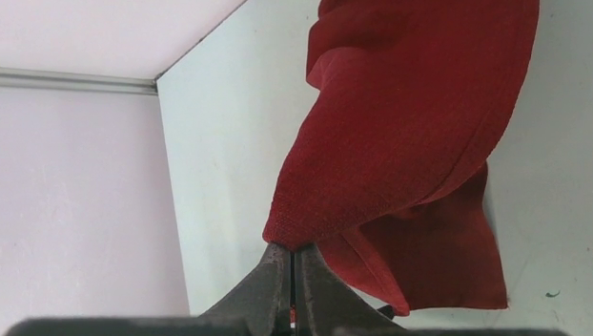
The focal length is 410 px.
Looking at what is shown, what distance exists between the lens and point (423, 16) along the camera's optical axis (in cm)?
38.4

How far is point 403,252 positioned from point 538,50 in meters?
0.211

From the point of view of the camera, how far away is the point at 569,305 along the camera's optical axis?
341 mm

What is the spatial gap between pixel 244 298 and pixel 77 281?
900 millimetres

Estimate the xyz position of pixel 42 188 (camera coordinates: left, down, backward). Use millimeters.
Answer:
(516, 42, -829)

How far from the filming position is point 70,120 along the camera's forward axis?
34.79 inches

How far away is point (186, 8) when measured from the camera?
67.7 cm

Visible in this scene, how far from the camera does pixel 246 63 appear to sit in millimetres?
681

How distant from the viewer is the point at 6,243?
77.4 centimetres

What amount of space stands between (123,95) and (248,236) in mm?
504

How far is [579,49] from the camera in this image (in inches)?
13.05

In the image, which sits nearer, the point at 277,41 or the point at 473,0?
the point at 473,0

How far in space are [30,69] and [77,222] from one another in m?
0.321

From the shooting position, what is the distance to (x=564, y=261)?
0.343m

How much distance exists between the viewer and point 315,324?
69 mm

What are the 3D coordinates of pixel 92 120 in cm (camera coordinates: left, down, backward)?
(45.2, -10.4, -91.2)

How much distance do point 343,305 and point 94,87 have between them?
973mm

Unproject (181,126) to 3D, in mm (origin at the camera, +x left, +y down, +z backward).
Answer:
(243, -87, -873)

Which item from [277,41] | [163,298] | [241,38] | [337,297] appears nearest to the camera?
[337,297]

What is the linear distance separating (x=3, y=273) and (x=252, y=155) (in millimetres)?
536

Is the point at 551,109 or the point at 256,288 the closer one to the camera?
the point at 256,288

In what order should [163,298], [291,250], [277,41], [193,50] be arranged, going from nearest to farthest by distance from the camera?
[291,250] < [277,41] < [193,50] < [163,298]

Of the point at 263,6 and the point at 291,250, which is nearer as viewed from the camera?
the point at 291,250
